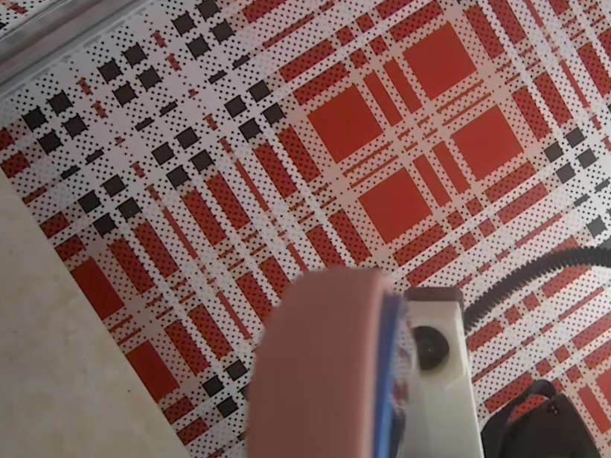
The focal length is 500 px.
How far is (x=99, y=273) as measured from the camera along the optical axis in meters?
0.705

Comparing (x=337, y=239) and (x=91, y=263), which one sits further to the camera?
(x=91, y=263)

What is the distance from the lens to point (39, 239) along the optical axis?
0.626m

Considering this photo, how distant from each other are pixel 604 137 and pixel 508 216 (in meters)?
0.159

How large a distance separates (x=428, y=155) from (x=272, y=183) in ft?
0.645

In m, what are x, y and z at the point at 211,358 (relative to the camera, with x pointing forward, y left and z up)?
(0.691, 0.104, -0.149)

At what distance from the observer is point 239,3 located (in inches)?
25.46

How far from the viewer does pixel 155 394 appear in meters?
0.707

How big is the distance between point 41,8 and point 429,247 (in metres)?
0.502

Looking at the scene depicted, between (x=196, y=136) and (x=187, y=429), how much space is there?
0.340m

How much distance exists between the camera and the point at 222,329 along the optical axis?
0.685 m

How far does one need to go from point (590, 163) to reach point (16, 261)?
63.3cm

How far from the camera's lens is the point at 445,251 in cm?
62.4

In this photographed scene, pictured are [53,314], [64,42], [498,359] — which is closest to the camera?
[53,314]

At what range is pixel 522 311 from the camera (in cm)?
61.1

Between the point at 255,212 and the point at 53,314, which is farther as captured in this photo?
the point at 255,212

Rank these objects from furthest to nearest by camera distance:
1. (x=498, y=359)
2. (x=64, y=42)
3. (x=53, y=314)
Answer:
(x=64, y=42), (x=498, y=359), (x=53, y=314)

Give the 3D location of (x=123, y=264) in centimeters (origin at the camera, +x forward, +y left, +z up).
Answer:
(69.9, 20.4, -3.8)

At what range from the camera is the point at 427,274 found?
63.1cm

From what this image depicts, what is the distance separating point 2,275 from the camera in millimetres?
559

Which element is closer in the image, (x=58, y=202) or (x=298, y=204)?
(x=298, y=204)

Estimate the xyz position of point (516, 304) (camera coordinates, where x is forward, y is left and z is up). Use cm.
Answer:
(61.1, -27.3, -9.3)

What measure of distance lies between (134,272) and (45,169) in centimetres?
15.1
